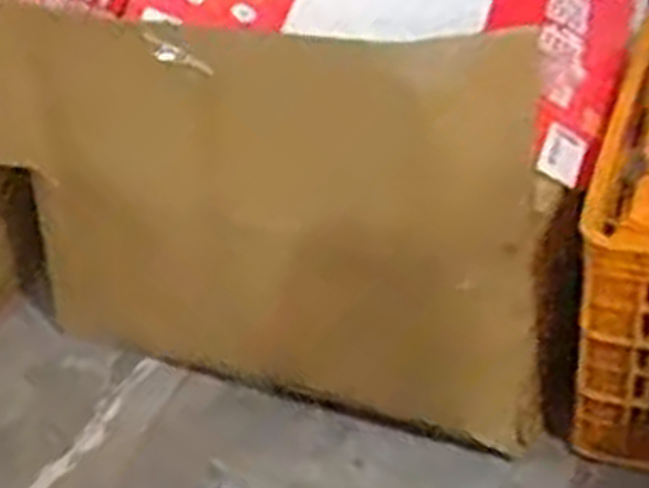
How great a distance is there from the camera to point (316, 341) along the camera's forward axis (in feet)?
5.558

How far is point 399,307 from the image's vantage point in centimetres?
163.8

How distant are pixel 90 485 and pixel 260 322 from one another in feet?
1.082

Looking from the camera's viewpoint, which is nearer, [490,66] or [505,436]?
[490,66]

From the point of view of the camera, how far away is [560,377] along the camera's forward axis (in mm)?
1658

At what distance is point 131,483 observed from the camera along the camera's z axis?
1729 mm

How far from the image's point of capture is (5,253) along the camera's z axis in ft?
6.780

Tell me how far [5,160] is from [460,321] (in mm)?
668

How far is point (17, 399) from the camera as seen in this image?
1.915 meters

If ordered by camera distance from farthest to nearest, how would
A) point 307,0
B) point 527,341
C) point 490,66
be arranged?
point 307,0
point 527,341
point 490,66

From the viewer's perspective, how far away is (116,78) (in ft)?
5.003

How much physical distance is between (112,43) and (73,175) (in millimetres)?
277

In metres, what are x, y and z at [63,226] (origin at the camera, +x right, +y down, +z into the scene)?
(-0.392, -0.027, 1.862)

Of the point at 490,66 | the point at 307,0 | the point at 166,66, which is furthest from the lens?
the point at 307,0

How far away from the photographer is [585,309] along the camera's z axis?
1.550 meters

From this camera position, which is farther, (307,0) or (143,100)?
(307,0)

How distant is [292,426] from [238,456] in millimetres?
87

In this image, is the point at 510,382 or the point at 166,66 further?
the point at 510,382

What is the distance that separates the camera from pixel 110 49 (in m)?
1.492

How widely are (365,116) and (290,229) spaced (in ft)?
0.734

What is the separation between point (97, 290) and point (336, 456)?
0.467m

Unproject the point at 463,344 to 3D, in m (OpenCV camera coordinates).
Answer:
(0.178, 0.130, 1.653)

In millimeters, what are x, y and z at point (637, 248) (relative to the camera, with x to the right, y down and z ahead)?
(342, 4, 1425)
